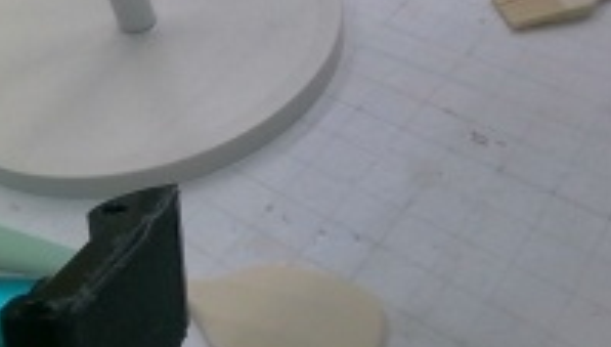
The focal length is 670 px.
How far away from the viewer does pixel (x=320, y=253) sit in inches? ~10.1 in.
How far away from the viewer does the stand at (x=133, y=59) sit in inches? ~12.9 in.
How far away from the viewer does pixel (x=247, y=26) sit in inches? ~13.2 in.
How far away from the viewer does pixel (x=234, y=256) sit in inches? ~10.2 in.
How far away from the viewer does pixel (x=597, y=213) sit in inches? ~10.0 in.
